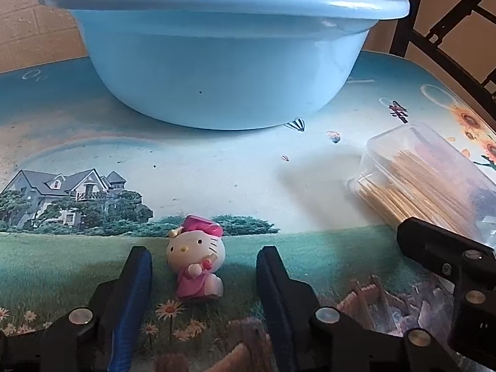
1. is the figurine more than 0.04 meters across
no
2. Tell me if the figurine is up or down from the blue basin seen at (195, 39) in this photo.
down
